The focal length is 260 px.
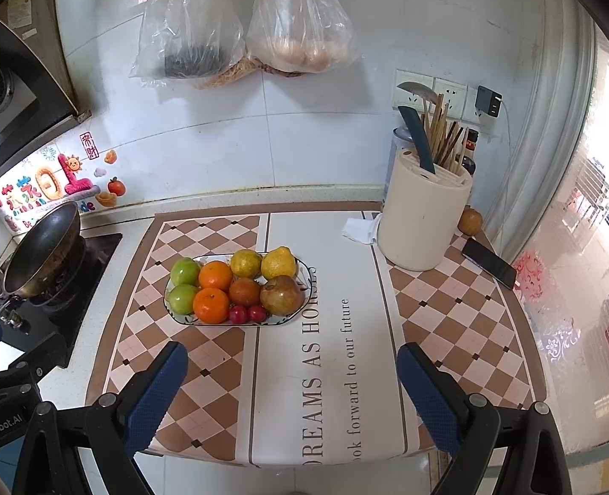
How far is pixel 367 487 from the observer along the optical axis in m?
0.716

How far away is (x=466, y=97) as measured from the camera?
442 millimetres

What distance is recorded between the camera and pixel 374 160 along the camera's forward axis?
0.590 metres

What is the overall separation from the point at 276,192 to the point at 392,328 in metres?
0.414

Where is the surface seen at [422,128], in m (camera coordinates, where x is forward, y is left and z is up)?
(0.366, -0.193, 0.196)

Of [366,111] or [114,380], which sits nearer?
[114,380]

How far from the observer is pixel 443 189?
0.370 m

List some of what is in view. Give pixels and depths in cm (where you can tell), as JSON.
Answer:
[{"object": "brownish apple", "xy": [281, 295], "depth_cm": 39.5}, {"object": "dark red fruit", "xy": [244, 291], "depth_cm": 41.0}, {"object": "lone brown-orange fruit", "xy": [471, 222], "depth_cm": 55.5}, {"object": "phone", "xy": [489, 264], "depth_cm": 50.3}, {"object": "oval white plate", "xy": [301, 311]}, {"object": "cream utensil holder", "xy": [423, 220], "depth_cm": 42.0}]

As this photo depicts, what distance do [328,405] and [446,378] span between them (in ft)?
1.034

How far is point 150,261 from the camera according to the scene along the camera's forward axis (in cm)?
54.1

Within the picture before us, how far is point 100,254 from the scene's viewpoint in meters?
0.560

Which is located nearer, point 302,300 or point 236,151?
point 302,300

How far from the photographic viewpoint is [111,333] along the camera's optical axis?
0.405 m

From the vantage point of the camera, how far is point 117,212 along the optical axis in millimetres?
634

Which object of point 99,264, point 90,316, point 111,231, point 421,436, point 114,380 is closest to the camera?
point 421,436

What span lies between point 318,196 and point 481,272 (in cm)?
43.5

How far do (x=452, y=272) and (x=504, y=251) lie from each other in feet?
0.877

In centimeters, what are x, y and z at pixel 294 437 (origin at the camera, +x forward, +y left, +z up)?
(30.0, 1.2, -26.5)
